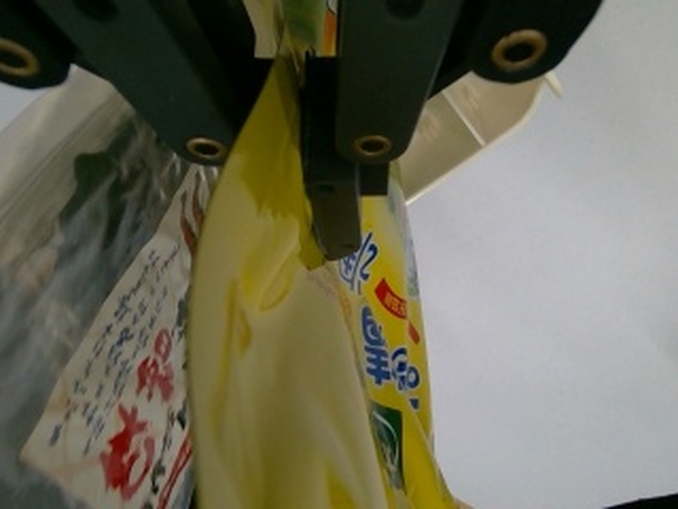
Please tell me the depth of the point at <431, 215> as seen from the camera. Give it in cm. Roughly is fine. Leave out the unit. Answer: 30
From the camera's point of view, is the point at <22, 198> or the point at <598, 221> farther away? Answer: point at <598, 221>
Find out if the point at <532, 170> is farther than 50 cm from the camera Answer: no
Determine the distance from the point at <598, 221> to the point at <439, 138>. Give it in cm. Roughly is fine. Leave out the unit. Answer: 13
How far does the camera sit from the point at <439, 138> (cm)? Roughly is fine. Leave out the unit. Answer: 23
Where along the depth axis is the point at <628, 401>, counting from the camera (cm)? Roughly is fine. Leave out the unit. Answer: 41
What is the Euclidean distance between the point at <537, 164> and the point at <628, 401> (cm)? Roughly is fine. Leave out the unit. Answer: 28
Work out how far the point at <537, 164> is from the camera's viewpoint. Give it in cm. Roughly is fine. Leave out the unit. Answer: 27
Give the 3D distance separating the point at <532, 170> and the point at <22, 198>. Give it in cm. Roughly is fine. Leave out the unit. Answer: 25
